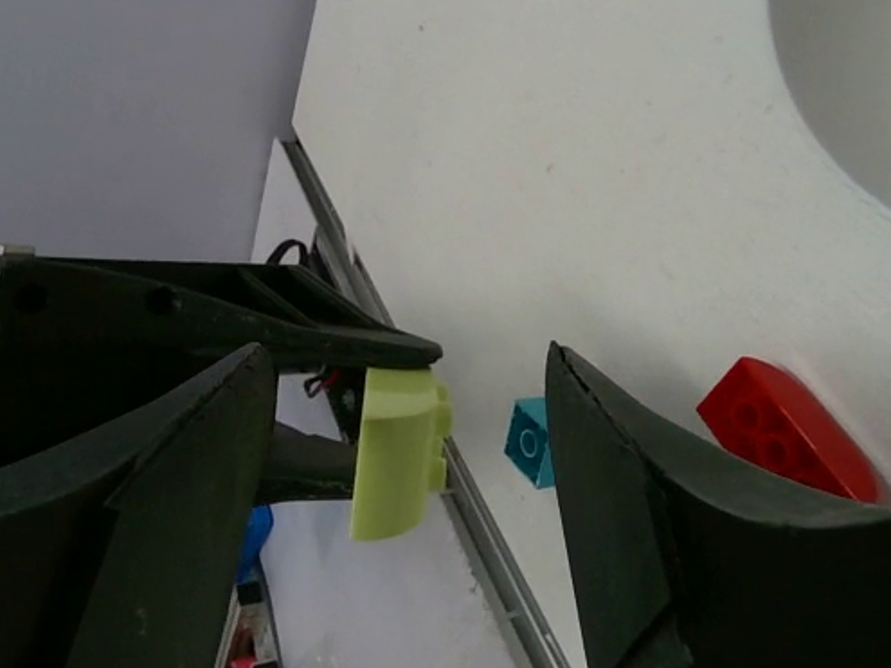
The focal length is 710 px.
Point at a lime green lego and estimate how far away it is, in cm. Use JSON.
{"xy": [405, 425], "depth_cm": 16.9}
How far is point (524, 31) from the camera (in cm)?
41.5
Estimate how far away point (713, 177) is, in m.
0.296
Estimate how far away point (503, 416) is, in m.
0.435
